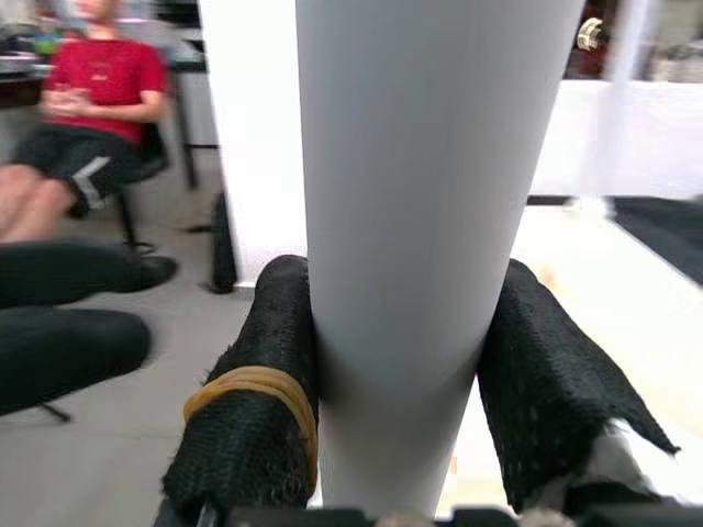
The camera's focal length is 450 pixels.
> Not the pixel distance, the real one: how far is pixel [272, 372] from pixel [305, 92]? Reply in plain English.
Taking depth into account, pixel [272, 372] and pixel [305, 92] are 3.8 centimeters apart.
> what is distance of the tube located at [424, 219] to the camera
Reply in plain English.
Seen from the camera, the tube located at [424, 219] lies at a depth of 5.7 centimeters.
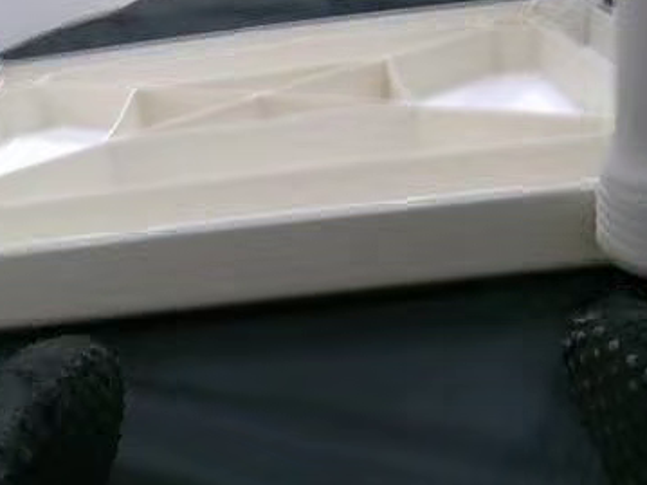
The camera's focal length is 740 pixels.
> Not the pixel distance, the real one: how far is pixel [629, 15] from pixel [536, 20]? Reply in plain English.
Taking depth into account, pixel [629, 15] and pixel [536, 20] are 26.8 centimeters apart.
> what is distance of pixel [579, 366] to the camera
Reply in plain English.
Seen from the camera, pixel [579, 366] lies at a depth of 9.8 centimeters.
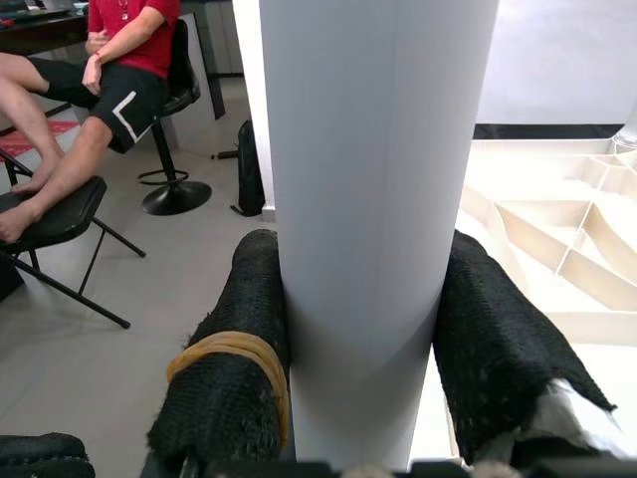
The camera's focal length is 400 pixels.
> Not the pixel distance, the real one: how far is pixel [314, 284] from pixel [447, 321]? Reply in plain English.
Taking depth into account, pixel [314, 284] and pixel [447, 321] are 2.6 centimeters apart.
> what is distance of pixel [375, 244] to the camera
Reply in plain English.
Seen from the camera, pixel [375, 244] lies at a depth of 6.1 centimeters.
